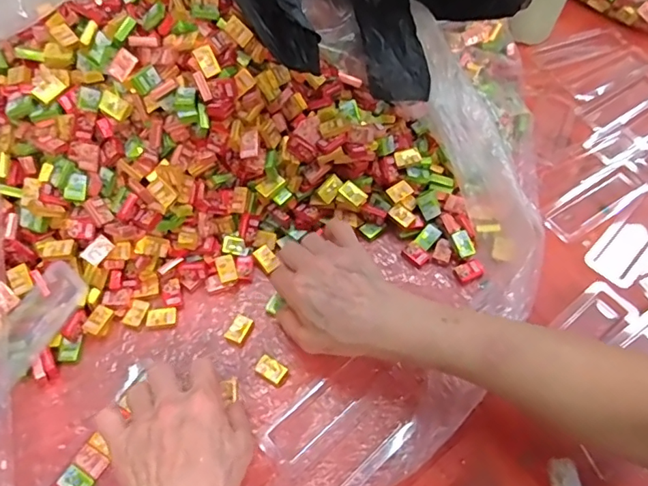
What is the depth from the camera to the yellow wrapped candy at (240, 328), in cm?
46.0
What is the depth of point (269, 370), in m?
0.438
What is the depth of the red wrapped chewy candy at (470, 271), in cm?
49.3
